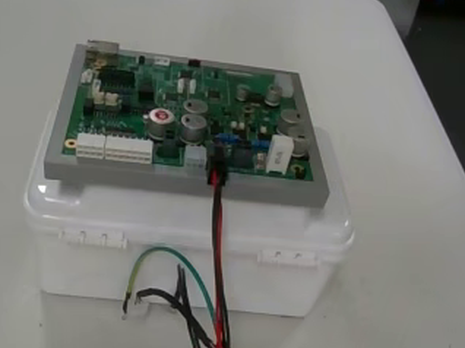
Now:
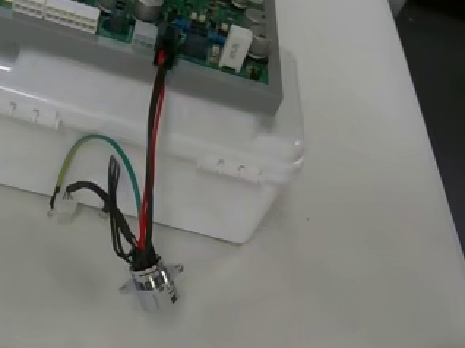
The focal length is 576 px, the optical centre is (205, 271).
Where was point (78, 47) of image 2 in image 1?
[138, 178]
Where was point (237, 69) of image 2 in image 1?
[283, 172]
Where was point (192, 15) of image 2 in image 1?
[232, 124]
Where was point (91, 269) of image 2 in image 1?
out of view
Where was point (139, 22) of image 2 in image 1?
[188, 145]
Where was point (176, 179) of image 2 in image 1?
[237, 272]
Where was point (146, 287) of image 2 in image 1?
out of view
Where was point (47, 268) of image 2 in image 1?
out of view
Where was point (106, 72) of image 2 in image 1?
[163, 193]
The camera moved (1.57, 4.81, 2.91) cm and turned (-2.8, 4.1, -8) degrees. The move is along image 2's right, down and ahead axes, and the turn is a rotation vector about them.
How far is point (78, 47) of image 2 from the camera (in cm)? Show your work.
Same point in image 1: (138, 178)
Lens distortion: small
Corrected for the turn = (138, 178) rotated by (2.8, -4.1, 8) degrees = (111, 136)
Shift in y = 136 - 47 = 89 px
Pixels from centre = 136 - 271 = -135 px
Depth = (focal length · move down - pixels from centre · move ahead) / shift = (576 · 4.81 - (-135) · 2.91) / 89 = (2770.56 - (-392.85)) / 89 = 3163.41 / 89 = 35.5 cm
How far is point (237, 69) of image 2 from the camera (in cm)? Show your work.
Same point in image 1: (283, 172)
Lens distortion: small
Corrected for the turn = (283, 172) rotated by (2.8, -4.1, 8) degrees = (257, 153)
Shift in y = 153 - 69 = 84 px
Pixels from centre = 153 - 271 = -118 px
Depth = (focal length · move down - pixels from centre · move ahead) / shift = (576 · 4.81 - (-118) · 2.91) / 84 = (2770.56 - (-343.38)) / 84 = 3113.94 / 84 = 37.1 cm
